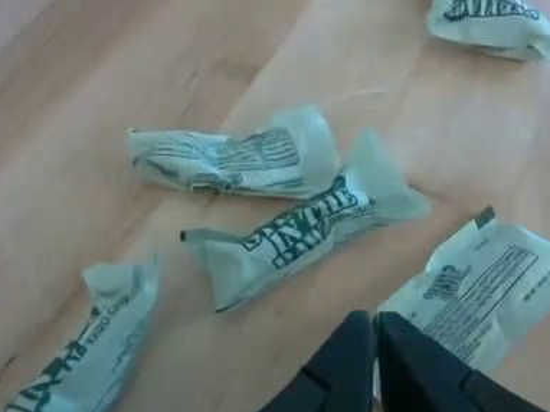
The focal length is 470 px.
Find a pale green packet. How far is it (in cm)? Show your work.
Pixel: (369, 200)
Edges: (203, 266), (398, 170)
Size in the image = √((398 − 203)² + (266 − 170)²) = 217 px
Actual size ≈ 5.5 cm
Distance = focal length × actual size / size in the image = 470 × 5.5 / 217 = 11.9 cm
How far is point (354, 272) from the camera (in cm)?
12.2
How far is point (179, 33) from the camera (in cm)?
15.4
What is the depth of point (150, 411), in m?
0.102
